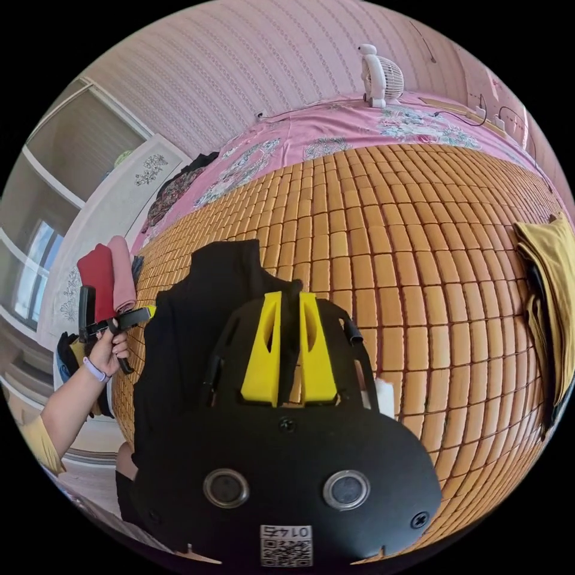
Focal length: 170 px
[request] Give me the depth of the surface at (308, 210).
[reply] Around 8.8 inches.
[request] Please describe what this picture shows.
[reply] A fisheye view from a gripper with yellow jaws shows a black garment laid on a tiled tan mat over a bed, with folded clothes on either side, a person's hand holding another gripper at the left, and a white fan near the far wall.
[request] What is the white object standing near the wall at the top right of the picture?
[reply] An electric fan
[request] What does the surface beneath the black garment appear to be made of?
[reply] It appears to be made of small tan bamboo or wooden tiles joined together.
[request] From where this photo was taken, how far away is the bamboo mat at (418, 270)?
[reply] Around 5.3 inches.
